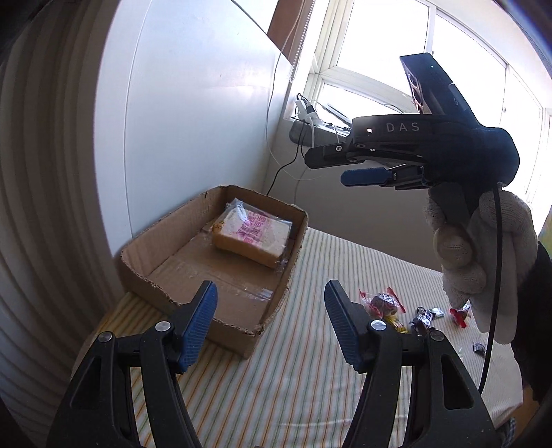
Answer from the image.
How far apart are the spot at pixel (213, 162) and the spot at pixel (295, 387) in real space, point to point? It's about 14.1 in.
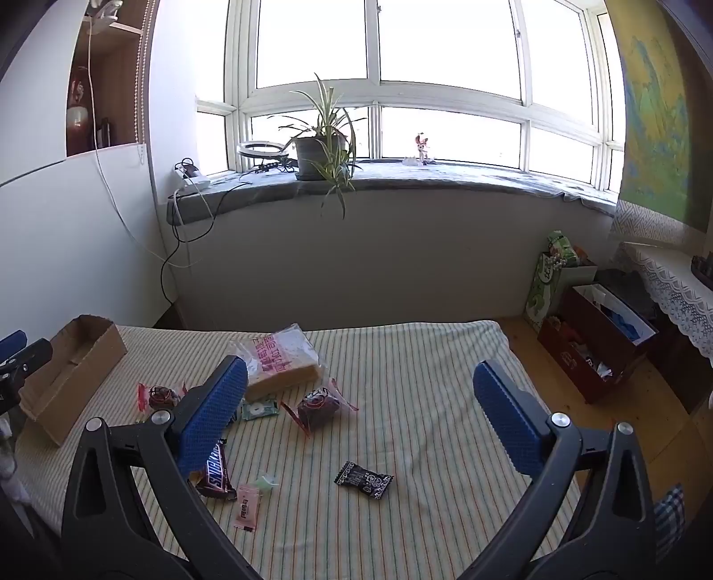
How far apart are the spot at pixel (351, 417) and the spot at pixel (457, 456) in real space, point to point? It's about 5.0 in.
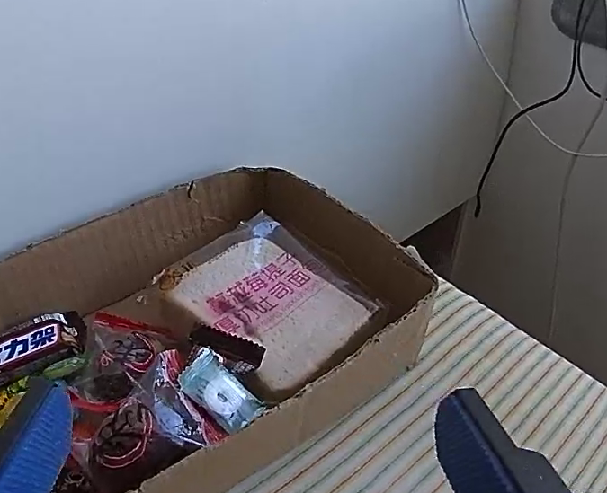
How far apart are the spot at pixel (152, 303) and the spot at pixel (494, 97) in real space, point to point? It's about 19.5 in.
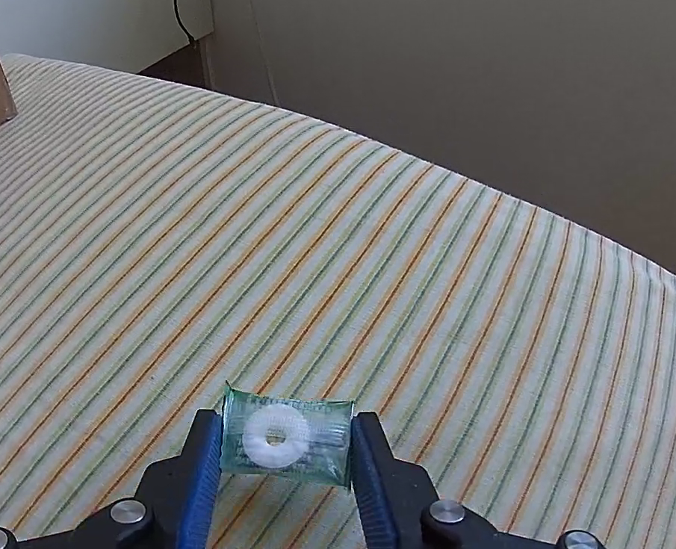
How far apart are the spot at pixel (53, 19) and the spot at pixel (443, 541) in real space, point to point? It's about 22.9 in.
